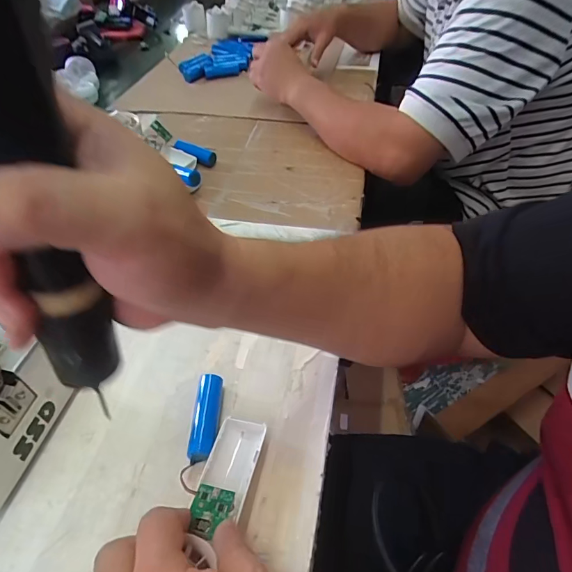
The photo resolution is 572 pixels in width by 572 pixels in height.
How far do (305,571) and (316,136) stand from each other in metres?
0.61

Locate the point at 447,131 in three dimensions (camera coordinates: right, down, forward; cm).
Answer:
(21.0, -20.0, 53.4)

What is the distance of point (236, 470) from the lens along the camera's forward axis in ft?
1.01

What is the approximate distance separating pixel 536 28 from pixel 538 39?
15mm

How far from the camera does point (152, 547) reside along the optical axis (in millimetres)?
196

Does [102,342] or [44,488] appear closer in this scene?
[102,342]

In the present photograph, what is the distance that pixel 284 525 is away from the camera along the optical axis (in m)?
0.28

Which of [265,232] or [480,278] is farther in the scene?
[265,232]

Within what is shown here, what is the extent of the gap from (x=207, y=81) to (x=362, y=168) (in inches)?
17.77

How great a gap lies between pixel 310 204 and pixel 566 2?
0.37 m

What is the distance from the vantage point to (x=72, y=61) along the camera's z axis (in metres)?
0.87

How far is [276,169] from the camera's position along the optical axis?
61.2cm

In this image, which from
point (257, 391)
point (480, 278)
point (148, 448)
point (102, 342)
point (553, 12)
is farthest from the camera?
point (553, 12)

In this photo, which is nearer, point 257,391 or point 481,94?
point 257,391

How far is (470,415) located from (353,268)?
0.82 m

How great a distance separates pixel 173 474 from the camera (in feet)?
1.00

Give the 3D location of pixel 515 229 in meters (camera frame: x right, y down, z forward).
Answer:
(0.156, -0.037, 0.272)

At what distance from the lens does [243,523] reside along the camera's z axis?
27.8 centimetres

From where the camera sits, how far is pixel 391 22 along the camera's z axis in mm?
917

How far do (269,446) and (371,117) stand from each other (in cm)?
48.4

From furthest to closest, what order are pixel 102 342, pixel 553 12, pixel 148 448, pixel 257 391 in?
pixel 553 12
pixel 257 391
pixel 148 448
pixel 102 342

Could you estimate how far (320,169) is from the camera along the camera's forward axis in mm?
606

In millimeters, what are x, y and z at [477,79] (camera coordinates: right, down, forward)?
(241, -257, 521)
